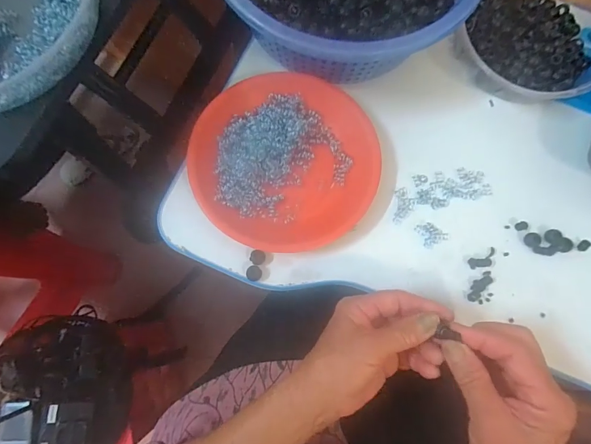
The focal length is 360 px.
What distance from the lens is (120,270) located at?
1049mm

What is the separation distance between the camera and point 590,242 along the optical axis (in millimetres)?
384

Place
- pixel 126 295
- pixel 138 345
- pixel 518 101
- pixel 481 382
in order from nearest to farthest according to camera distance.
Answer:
pixel 481 382 → pixel 518 101 → pixel 138 345 → pixel 126 295

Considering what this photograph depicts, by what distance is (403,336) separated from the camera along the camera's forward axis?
0.28 metres

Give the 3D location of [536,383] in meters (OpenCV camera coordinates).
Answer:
(0.172, 0.115, 0.256)

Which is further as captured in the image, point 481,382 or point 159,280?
point 159,280

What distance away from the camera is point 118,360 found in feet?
2.08

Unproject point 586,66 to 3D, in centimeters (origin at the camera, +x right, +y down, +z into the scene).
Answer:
(33.7, -18.0, 41.6)

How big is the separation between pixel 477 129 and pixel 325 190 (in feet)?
0.62

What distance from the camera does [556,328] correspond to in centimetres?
36.9

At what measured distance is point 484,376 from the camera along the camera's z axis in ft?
0.89

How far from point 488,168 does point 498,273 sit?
11.6 cm

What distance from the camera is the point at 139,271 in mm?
1109

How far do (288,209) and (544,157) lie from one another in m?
0.30

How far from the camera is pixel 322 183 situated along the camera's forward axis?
393mm

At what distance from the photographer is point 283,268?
1.226ft

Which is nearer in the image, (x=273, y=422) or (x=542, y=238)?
(x=273, y=422)

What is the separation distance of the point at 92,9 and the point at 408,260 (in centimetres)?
36.9

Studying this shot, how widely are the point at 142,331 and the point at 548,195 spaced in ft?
2.26

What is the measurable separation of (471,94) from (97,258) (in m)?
0.97

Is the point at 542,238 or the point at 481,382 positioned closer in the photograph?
the point at 481,382

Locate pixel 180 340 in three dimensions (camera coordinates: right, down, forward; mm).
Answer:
(-297, 306, 931)

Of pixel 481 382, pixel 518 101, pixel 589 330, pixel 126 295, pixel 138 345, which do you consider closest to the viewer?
pixel 481 382
